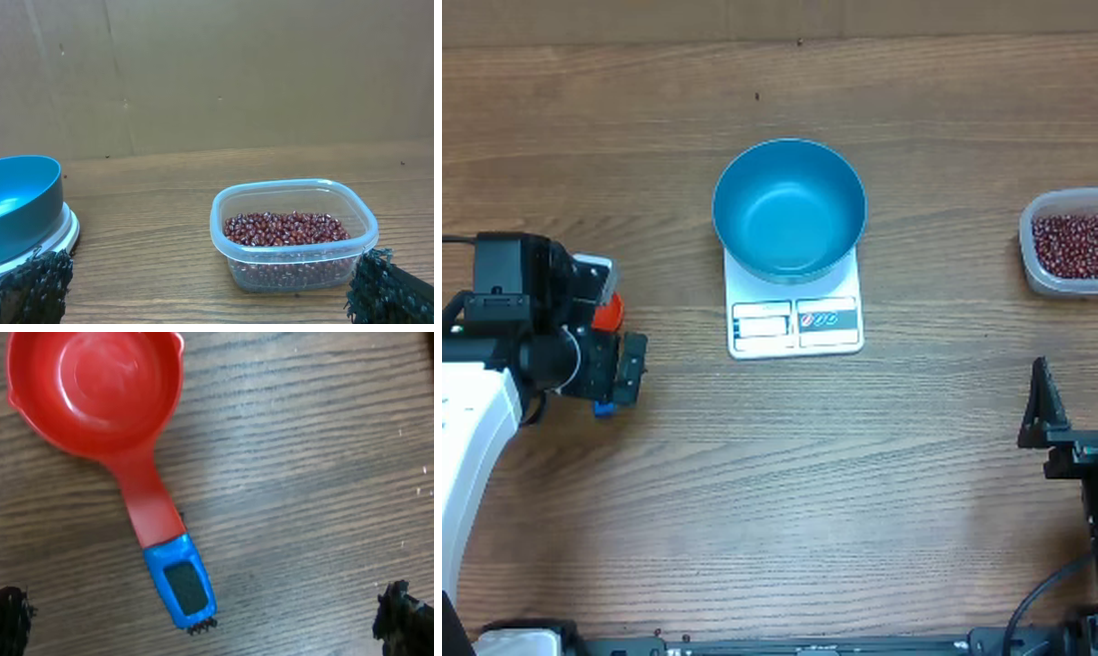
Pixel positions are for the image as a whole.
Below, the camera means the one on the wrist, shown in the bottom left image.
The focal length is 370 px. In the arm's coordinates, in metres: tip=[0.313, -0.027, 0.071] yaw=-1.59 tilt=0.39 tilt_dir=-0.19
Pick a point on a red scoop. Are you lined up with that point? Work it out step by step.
Red scoop: pixel (97, 370)
Spot straight below the gripper: (197, 546)
Offset right in the image ≈ -0.042 m
Offset up in the image ≈ 0.075 m
Image right, in the arm's axes = (cos(yaw), sin(yaw)) = (cos(-1.59), sin(-1.59)) = (-0.019, -1.000)
Image up, in the arm's axes = (-sin(yaw), cos(yaw)) = (1.000, -0.019)
Move = offset right * image right + offset up * image up = -0.042 * (-0.019, -1.000) + 0.075 * (1.000, -0.019) = (0.076, 0.041) m
Goal = tip + move = (0.313, -0.027) + (0.076, 0.041) = (0.389, 0.014) m
Length of the move = sqrt(0.076^2 + 0.041^2) = 0.086 m
Lined up (within 0.02 m)? 0.086 >= 0.02, so no
